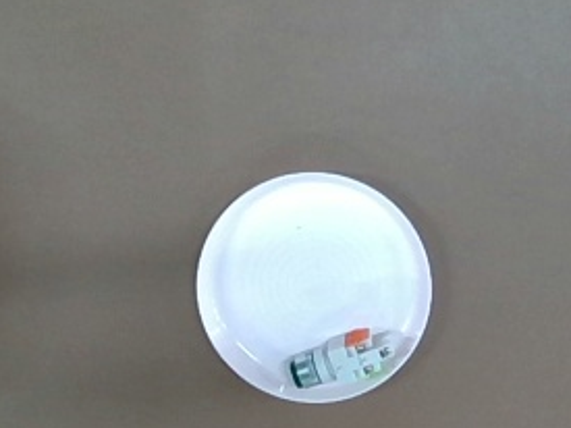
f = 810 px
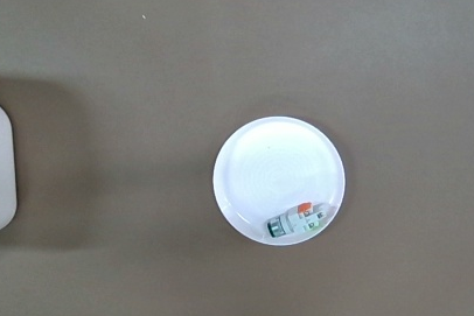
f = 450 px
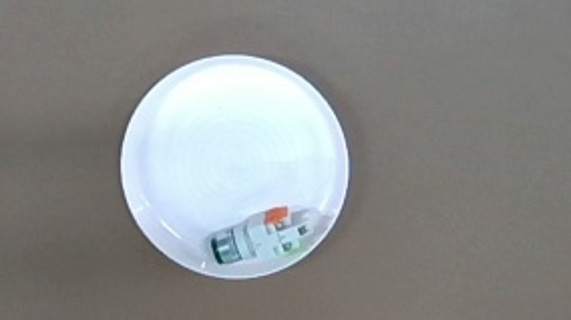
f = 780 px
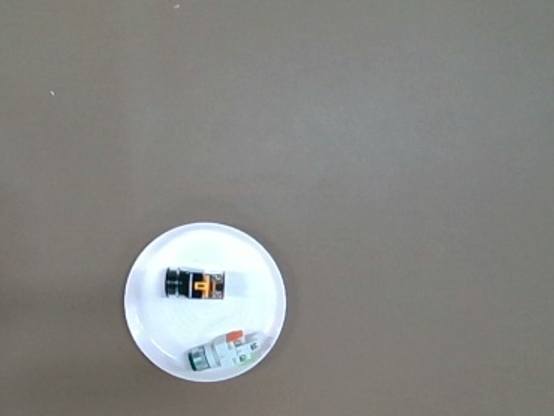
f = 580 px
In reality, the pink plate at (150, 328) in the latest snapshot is 185 millimeters wide.
